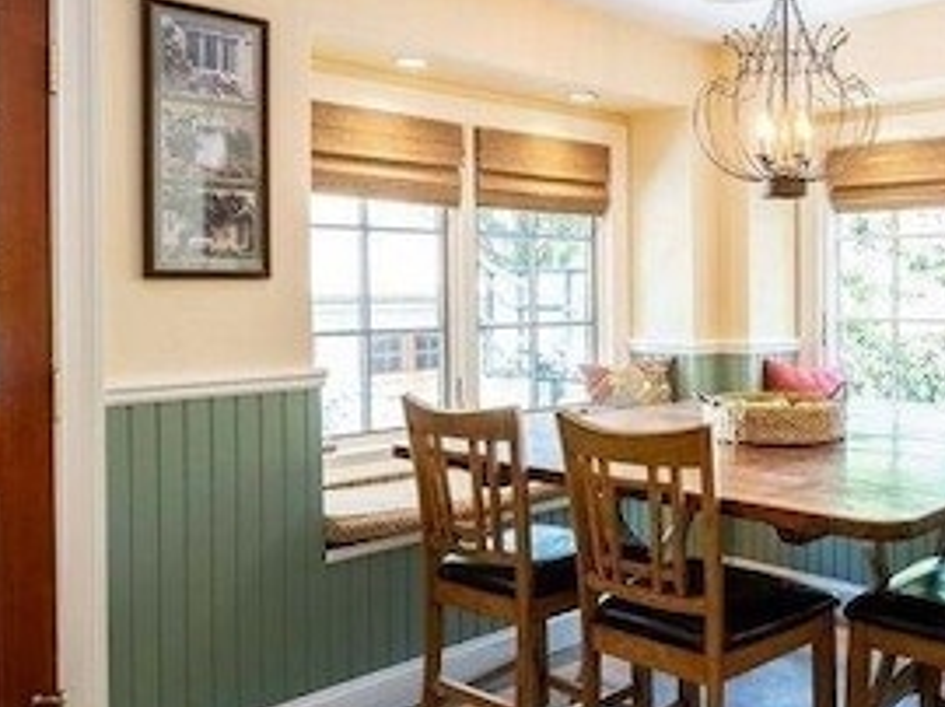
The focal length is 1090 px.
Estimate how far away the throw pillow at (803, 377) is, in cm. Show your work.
Endpoints: (761, 373), (845, 382)
Real size ≈ 33.3 cm
Apparent size = √((845 - 761)² + (382 - 373)²) = 84 px
Distance = focal length × real size / apparent size = 1090 × 33.3 / 84 = 432.1 cm
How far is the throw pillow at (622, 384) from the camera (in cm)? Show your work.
Endpoints: (583, 383), (674, 378)
Real size ≈ 34.1 cm
Apparent size = √((674 - 583)² + (383 - 378)²) = 91 px
Distance = focal length × real size / apparent size = 1090 × 34.1 / 91 = 408.5 cm
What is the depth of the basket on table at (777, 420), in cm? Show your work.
Endpoints: (711, 420), (845, 420)
Real size ≈ 37.5 cm
Apparent size = 845 - 711 = 134 px
Distance = focal length × real size / apparent size = 1090 × 37.5 / 134 = 305.0 cm
